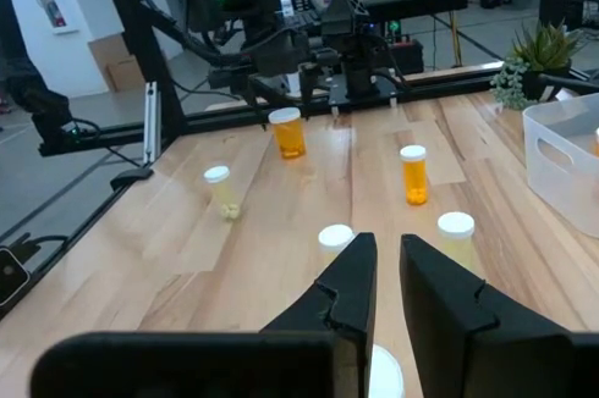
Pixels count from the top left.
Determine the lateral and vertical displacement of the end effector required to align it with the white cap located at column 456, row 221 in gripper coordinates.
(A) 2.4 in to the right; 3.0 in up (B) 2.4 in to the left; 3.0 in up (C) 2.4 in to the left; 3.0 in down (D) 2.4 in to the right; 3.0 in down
(D) 2.4 in to the right; 3.0 in down
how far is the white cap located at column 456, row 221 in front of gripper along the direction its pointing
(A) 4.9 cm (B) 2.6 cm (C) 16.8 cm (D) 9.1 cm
(C) 16.8 cm
